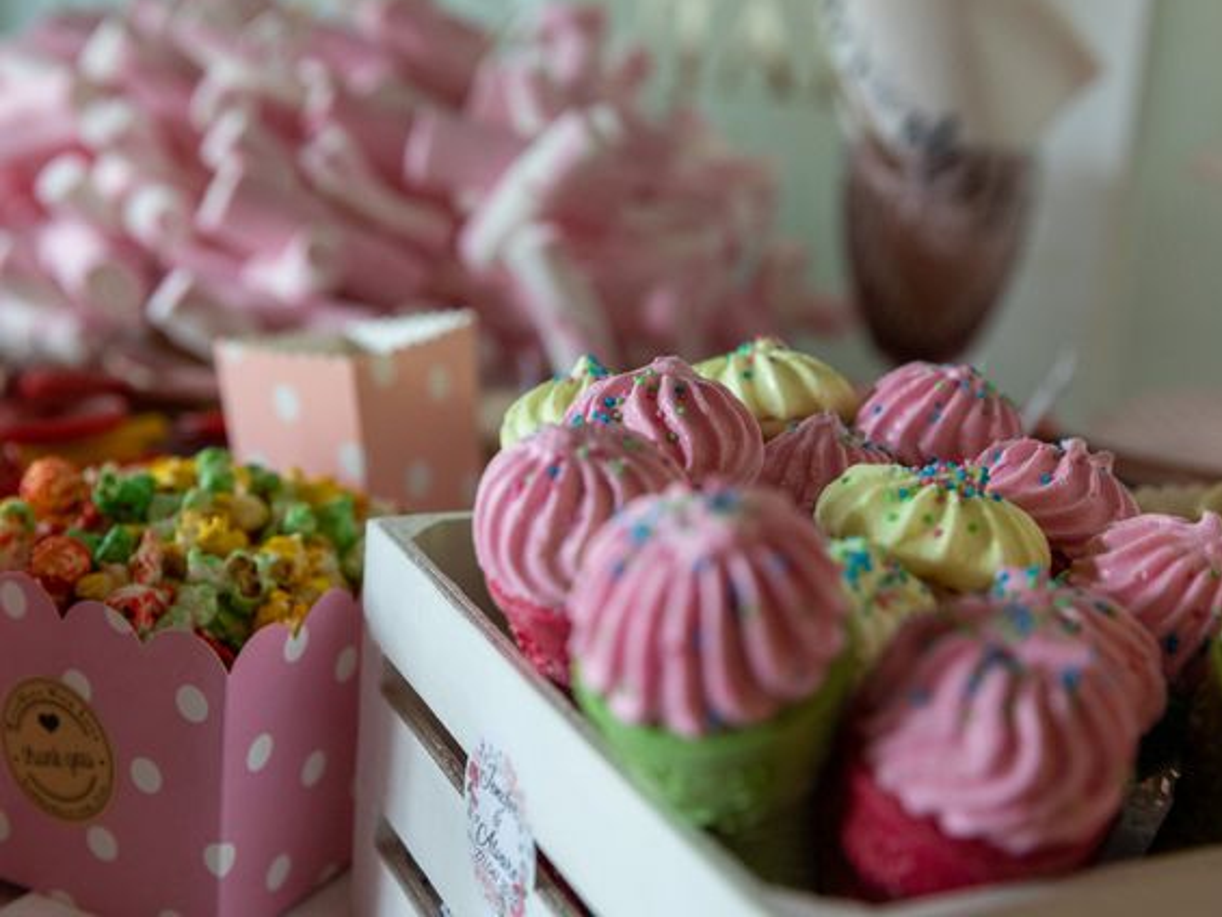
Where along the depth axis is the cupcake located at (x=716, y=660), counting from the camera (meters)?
That's 0.443 m.
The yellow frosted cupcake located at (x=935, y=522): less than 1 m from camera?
yes
